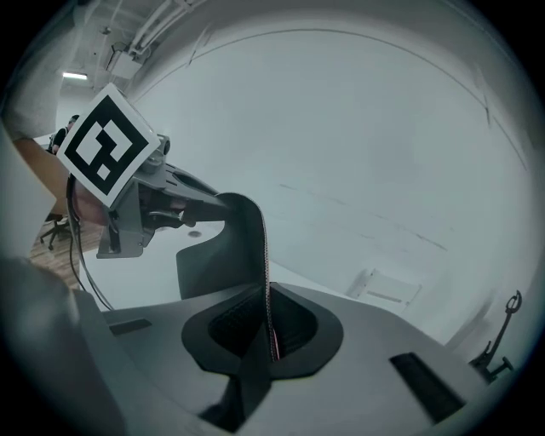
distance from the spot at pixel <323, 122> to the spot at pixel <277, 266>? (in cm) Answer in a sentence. They're about 65.7 cm apart.
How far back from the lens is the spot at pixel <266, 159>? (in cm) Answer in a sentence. That's 59.9 cm.
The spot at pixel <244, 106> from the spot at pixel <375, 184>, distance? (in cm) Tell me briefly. Estimated: 76.7 cm.
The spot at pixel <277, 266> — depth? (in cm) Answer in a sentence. I'd estimate 49.9 cm.
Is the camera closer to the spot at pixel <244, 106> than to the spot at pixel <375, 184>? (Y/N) N.
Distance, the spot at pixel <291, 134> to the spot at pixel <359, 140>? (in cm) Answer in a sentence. The distance is about 30.3 cm.
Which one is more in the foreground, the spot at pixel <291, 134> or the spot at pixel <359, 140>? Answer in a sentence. It looks like the spot at pixel <359, 140> is nearer.
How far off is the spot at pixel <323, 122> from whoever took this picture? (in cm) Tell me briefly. About 47.2 cm.
